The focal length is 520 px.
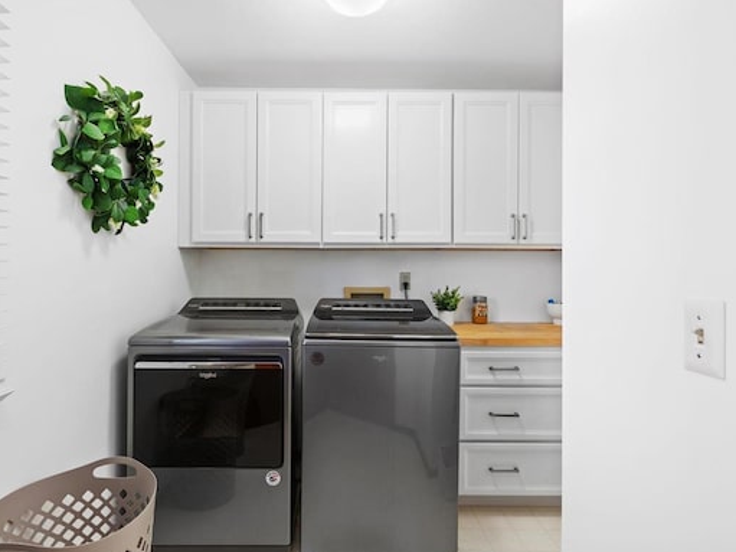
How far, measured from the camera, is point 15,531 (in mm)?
1310

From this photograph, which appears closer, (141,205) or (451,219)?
(141,205)

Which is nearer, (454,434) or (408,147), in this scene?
(454,434)

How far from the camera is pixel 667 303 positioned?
77 cm

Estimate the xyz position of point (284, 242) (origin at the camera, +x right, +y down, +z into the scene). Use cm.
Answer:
(-46, -18, 283)

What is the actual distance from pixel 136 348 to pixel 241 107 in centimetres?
146

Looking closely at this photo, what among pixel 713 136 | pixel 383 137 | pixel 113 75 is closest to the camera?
pixel 713 136

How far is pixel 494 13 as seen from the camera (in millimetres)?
2142

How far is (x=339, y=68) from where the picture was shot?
2660 millimetres

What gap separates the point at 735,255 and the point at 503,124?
2.39 meters

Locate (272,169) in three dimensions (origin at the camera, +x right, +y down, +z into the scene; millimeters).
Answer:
(-524, -585, 2819)

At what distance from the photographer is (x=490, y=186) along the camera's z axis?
2887 millimetres

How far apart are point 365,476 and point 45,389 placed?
4.13 feet

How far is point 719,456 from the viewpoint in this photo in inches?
26.7

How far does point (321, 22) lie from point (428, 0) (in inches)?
17.8

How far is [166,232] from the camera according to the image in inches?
102

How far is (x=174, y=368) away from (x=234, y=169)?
1223mm

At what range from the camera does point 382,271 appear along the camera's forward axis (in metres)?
3.15

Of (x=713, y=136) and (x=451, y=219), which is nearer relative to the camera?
(x=713, y=136)

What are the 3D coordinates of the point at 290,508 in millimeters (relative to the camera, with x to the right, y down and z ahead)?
(-320, 946, 2119)

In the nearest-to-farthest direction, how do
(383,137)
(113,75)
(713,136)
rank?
(713,136) → (113,75) → (383,137)

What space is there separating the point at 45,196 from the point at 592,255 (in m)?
1.46

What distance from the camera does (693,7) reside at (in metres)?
0.71
